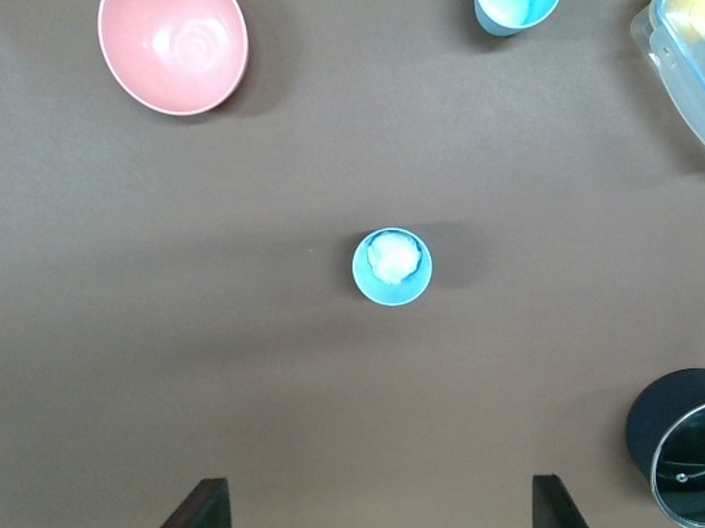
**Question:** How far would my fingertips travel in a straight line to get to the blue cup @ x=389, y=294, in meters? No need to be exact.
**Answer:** 0.40 m.

